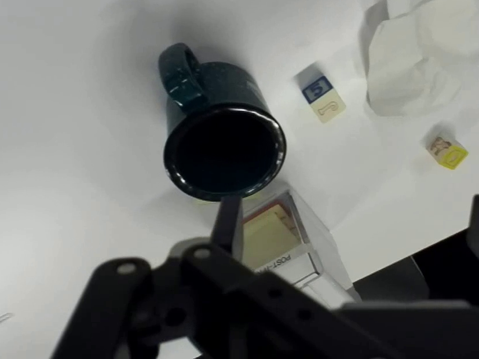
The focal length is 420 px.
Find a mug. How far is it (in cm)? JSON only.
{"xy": [226, 143], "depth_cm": 42.2}
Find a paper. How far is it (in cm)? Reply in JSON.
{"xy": [431, 39], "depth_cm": 44.5}
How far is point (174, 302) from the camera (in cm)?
11.2
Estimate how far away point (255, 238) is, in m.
0.505
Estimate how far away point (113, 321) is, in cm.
8.9
